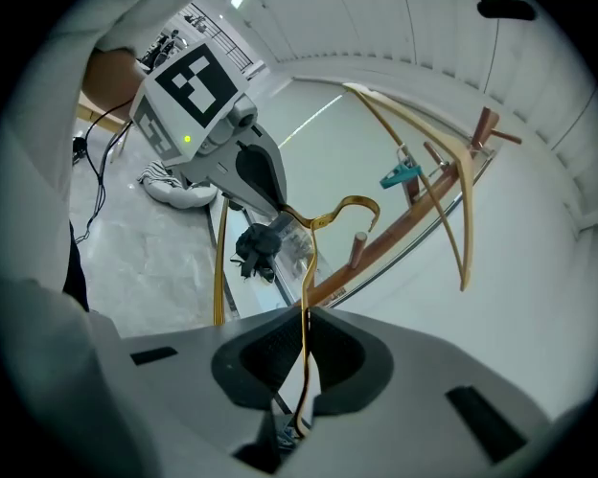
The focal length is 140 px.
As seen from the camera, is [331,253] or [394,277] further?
[331,253]

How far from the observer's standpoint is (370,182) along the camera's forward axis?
102.0cm

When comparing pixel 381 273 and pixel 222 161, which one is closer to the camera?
pixel 222 161

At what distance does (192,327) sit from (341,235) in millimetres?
1333

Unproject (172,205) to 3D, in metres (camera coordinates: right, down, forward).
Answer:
(-1.499, -0.389, 1.378)

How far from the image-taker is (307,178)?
4.400 ft

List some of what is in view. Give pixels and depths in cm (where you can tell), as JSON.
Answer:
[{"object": "blue clip", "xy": [401, 175], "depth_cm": 17.6}, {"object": "wire", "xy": [312, 243]}, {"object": "hook", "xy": [356, 200]}]

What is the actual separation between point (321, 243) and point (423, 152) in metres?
1.130

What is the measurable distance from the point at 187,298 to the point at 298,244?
1.113 m

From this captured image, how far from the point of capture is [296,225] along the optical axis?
1.509 meters

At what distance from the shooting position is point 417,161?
2.776 feet

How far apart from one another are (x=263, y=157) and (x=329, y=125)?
170.9 cm

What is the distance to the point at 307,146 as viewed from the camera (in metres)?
1.433

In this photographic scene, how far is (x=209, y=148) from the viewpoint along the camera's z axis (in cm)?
11.0

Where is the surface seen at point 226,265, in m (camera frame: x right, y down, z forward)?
(-0.684, 0.254, 1.284)

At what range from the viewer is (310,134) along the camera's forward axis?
1445 millimetres

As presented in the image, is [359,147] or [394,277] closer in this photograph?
[394,277]

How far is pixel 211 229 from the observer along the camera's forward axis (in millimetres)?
1652
